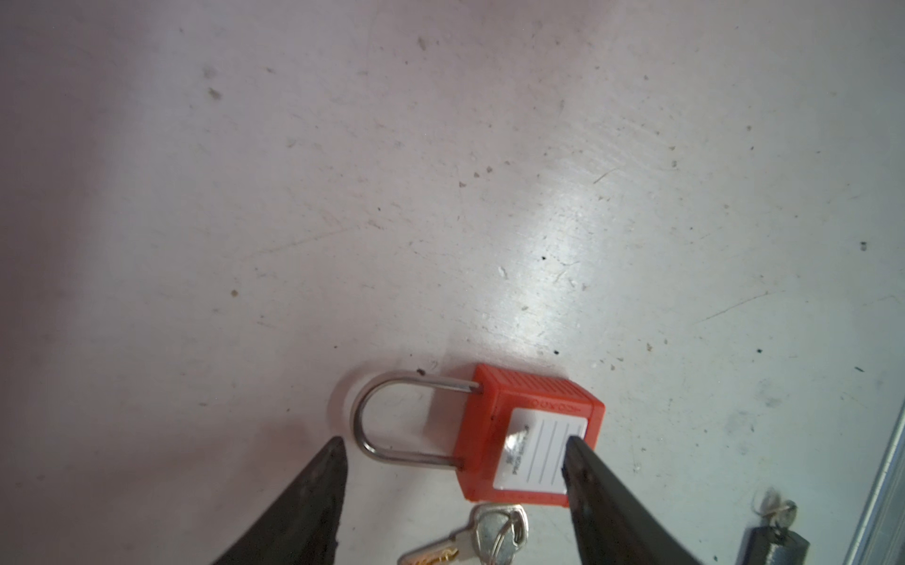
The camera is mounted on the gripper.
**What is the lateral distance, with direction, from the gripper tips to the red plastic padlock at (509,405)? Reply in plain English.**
The side offset from the fingertips to the red plastic padlock at (509,405) works out to 0.8 inches right.

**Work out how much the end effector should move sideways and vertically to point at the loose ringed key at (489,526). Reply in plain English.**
In its own frame, the gripper should go toward the loose ringed key at (489,526) by 0.6 inches right and 2.2 inches down.

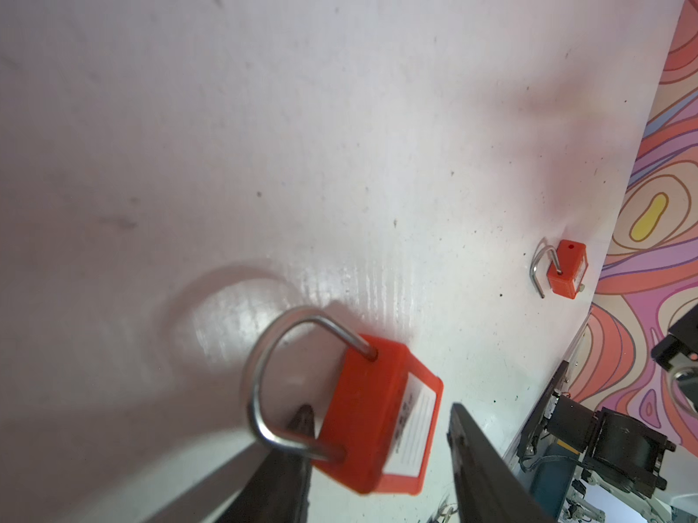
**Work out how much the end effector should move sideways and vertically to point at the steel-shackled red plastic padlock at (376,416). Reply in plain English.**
In its own frame, the gripper should go toward the steel-shackled red plastic padlock at (376,416) by 0.0 inches left and 0.4 inches up.

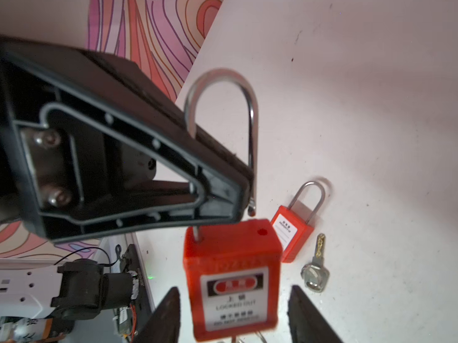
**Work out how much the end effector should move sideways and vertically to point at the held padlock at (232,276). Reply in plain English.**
In its own frame, the gripper should go toward the held padlock at (232,276) by 0.1 inches right and 0.6 inches up.

